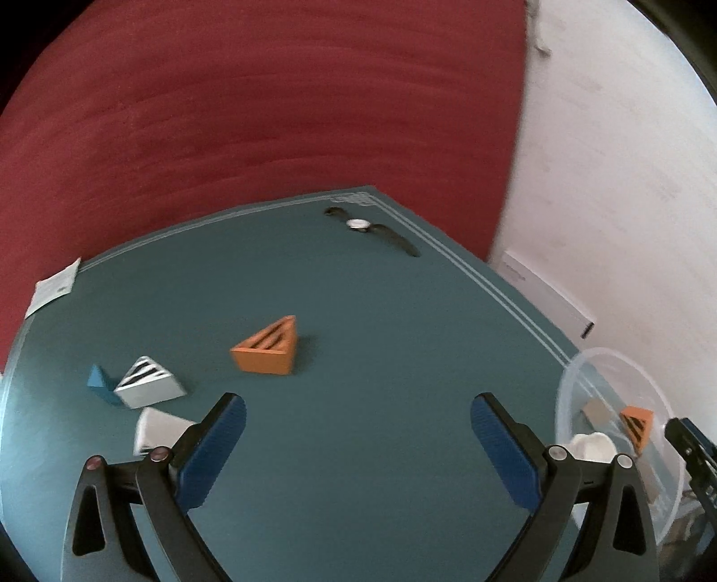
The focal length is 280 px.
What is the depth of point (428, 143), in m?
0.535
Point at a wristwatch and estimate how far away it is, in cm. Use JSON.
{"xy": [372, 228], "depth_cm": 38.7}
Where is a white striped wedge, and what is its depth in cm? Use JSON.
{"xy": [150, 384], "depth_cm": 16.3}
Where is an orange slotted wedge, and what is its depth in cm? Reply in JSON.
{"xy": [266, 347], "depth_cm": 19.5}
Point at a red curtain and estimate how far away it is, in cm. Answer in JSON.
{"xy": [269, 112], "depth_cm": 36.4}
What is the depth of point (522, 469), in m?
0.062
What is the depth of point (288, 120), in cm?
38.9
